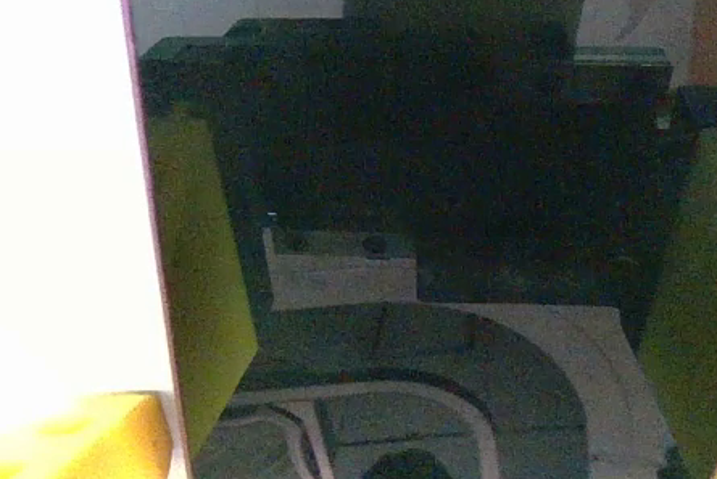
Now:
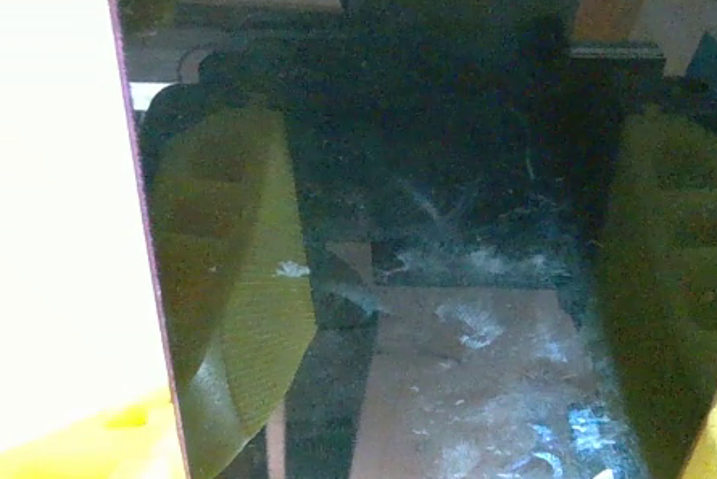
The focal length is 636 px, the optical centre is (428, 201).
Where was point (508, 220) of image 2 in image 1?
moved
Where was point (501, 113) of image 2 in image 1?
moved
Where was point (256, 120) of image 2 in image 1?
moved
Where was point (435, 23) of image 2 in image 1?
moved
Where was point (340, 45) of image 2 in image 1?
moved
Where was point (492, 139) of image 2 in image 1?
moved
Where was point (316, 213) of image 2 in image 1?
moved
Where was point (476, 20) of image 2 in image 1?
moved
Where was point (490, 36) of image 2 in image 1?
moved
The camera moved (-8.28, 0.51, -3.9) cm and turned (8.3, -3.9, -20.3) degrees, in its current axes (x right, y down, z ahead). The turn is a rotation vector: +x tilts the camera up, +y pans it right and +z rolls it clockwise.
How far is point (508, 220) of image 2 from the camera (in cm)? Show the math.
Match in image 1: it moved, so can't triangulate
Estimated depth ≈ 7.1 cm
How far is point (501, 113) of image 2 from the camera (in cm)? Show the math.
Match in image 1: it moved, so can't triangulate
Estimated depth ≈ 6.5 cm
